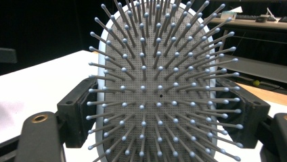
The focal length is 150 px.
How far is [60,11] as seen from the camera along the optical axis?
1150 mm

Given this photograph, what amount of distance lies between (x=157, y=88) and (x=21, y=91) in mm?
403

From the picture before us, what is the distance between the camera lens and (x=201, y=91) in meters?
0.084

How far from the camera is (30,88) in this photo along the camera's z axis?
361 mm

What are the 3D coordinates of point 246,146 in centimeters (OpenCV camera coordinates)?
(5.1, 3.2, 7.1)

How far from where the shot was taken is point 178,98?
84mm

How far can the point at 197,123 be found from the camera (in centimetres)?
7.8

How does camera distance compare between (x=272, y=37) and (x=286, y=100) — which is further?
(x=272, y=37)

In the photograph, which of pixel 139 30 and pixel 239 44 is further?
pixel 239 44

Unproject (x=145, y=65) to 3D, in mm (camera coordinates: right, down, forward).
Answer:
(1, -9, 81)

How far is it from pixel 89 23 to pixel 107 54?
1.473 m

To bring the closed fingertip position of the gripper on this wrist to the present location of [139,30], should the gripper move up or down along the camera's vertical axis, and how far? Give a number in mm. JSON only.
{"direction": "up", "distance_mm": 37}

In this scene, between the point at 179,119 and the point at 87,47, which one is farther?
the point at 87,47

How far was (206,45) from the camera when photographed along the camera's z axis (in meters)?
0.085

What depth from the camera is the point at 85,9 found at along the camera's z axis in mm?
1305

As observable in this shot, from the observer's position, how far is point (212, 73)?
0.081 metres

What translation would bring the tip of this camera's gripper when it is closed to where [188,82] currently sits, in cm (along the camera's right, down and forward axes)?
(1.8, -0.6, -2.6)

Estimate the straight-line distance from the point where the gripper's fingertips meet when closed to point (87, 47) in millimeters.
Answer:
1467

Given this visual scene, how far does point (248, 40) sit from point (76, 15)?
61.90 inches

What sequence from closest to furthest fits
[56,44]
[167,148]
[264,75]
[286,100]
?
[167,148], [286,100], [56,44], [264,75]

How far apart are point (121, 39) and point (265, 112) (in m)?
0.081

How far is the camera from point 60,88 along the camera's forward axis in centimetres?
36.3

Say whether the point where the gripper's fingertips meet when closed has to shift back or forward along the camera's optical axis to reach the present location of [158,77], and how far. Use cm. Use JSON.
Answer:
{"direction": "back", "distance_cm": 2.8}

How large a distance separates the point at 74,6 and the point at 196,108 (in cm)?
143.7

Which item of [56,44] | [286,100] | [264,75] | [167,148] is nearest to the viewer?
[167,148]

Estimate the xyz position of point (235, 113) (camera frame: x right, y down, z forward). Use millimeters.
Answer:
(46, 17, 73)

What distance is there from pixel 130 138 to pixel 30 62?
1.313 metres
